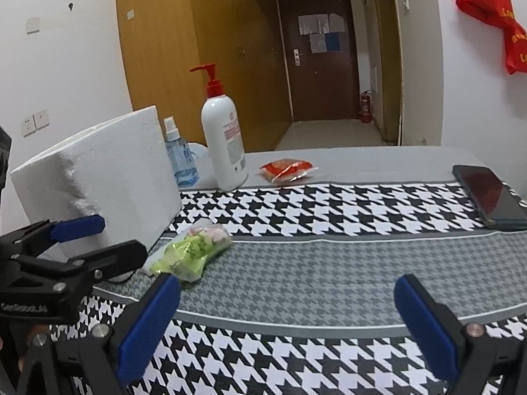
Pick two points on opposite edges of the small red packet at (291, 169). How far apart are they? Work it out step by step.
True size ~ 7.7 cm
Endpoints: (264, 176), (312, 164)
Size in the image = sqrt((312 - 264)**2 + (176 - 164)**2) = 49 px
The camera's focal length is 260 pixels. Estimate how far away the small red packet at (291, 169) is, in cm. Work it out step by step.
Distance = focal length * true size / size in the image = 260 * 7.7 / 49 = 40.9 cm
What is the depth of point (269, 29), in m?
2.568
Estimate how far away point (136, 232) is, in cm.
25.6
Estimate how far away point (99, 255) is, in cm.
11.6
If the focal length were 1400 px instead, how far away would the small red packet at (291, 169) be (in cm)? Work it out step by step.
Distance = focal length * true size / size in the image = 1400 * 7.7 / 49 = 220.0 cm
